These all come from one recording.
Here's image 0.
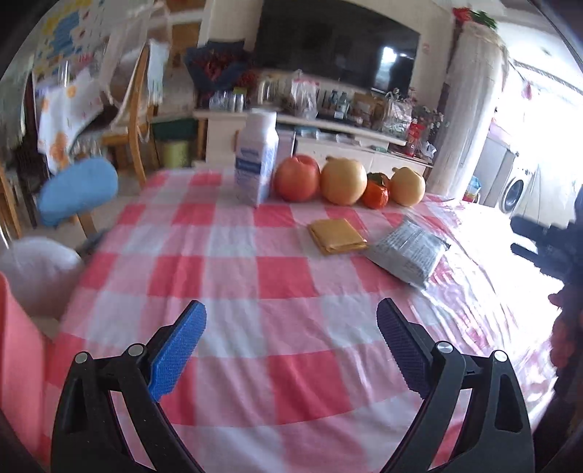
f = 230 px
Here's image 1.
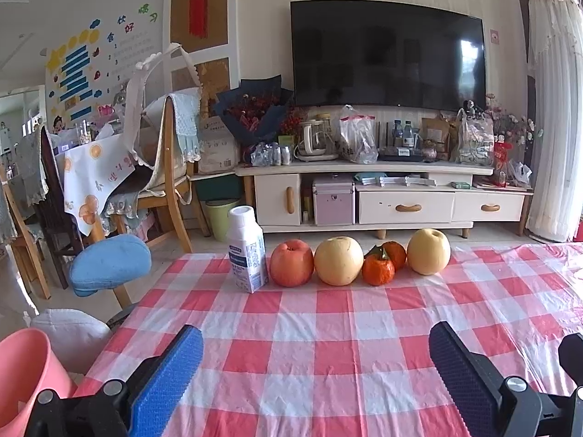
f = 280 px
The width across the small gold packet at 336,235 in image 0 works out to 2.4 inches.
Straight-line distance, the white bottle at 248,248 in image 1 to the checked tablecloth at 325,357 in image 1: 7.7 inches.
